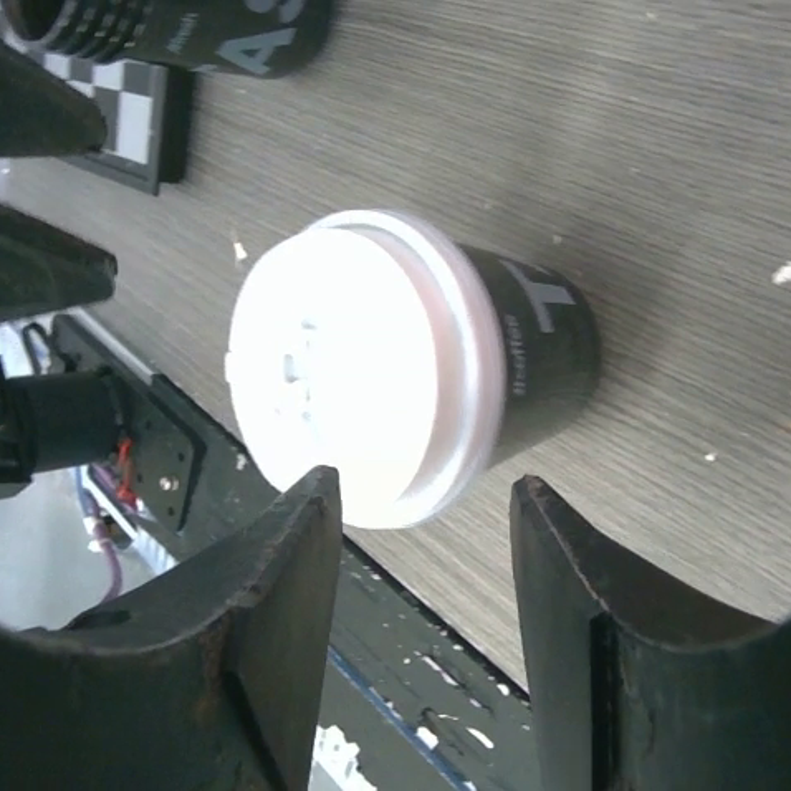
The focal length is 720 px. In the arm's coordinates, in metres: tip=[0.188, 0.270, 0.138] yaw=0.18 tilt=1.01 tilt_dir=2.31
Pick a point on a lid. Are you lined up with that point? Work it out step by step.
Lid: at (336, 311)
Spot straight below the gripper: (668, 434)
Gap right in the image ≈ -0.047 m
Gap up in the image ≈ 0.040 m
Image right, in the arm's axes = (cos(yaw), sin(yaw)) = (cos(0.18), sin(0.18)) = (0.984, 0.179)
Image up, in the arm's axes = (-sin(yaw), cos(yaw)) = (-0.179, 0.984)
Move = gap right * image right + gap up * image up = -0.047 * (0.984, 0.179) + 0.040 * (-0.179, 0.984) = (-0.053, 0.031) m
Target = tip + move = (0.188, 0.270) + (-0.053, 0.031) = (0.135, 0.301) m
Distance to move = sqrt((-0.053)^2 + 0.031^2) = 0.061 m
Lined up (within 0.02 m)? 0.061 >= 0.02, so no
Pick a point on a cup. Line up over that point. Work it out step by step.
Cup: at (414, 348)
Spot straight below the gripper: (668, 434)
Gap right in the image ≈ -0.020 m
Gap up in the image ≈ 0.030 m
Image right, in the arm's axes = (cos(yaw), sin(yaw)) = (cos(0.18), sin(0.18)) = (0.984, 0.179)
Image up, in the arm's axes = (-sin(yaw), cos(yaw)) = (-0.179, 0.984)
Move = gap right * image right + gap up * image up = -0.020 * (0.984, 0.179) + 0.030 * (-0.179, 0.984) = (-0.025, 0.026) m
Target = tip + move = (0.188, 0.270) + (-0.025, 0.026) = (0.163, 0.296) m
Distance to move = sqrt((-0.025)^2 + 0.026^2) = 0.036 m
Lined up before the move (within 0.02 m)? 0.036 >= 0.02, so no
